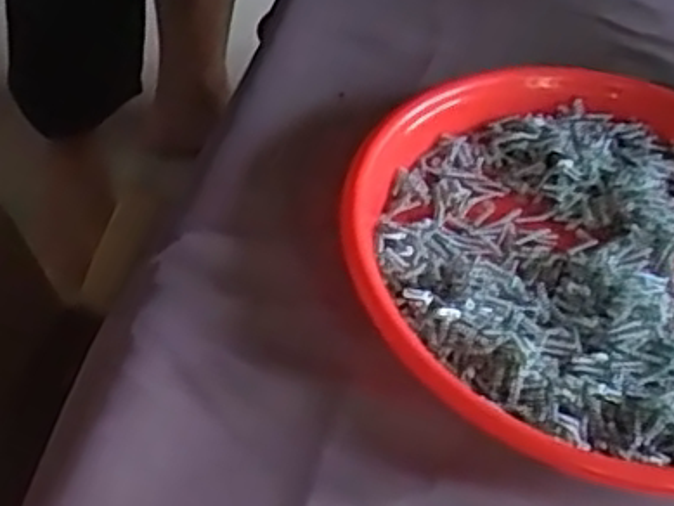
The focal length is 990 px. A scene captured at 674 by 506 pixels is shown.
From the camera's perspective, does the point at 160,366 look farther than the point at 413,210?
No

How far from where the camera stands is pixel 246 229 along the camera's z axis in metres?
0.45

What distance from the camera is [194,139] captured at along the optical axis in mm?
1169

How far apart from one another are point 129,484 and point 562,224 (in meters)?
0.24

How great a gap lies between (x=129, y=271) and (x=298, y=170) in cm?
39.1

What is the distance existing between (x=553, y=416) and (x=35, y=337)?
1.708 feet

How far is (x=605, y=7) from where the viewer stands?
61.6 centimetres

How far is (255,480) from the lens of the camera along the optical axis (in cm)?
37.6

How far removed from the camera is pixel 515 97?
0.51 meters

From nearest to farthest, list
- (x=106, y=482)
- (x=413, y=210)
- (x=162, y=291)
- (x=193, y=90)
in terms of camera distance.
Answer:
(x=106, y=482), (x=162, y=291), (x=413, y=210), (x=193, y=90)

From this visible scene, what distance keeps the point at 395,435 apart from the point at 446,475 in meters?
0.02

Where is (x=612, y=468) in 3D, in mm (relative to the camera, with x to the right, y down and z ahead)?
(101, 79, 372)

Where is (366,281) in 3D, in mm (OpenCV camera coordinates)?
(12, 12, 415)

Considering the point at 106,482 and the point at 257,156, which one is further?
the point at 257,156

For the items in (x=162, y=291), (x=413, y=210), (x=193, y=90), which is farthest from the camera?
(x=193, y=90)

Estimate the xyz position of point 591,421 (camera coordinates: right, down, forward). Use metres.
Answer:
(0.099, 0.066, 0.395)

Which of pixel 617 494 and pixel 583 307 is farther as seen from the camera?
pixel 583 307

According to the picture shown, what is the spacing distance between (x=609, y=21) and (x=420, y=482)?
0.34 meters

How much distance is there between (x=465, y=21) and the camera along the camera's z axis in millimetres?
603

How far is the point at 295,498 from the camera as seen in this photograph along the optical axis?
373 millimetres

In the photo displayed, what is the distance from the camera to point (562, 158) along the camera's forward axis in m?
0.49

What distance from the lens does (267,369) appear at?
16.03 inches

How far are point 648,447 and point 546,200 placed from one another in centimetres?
13.9
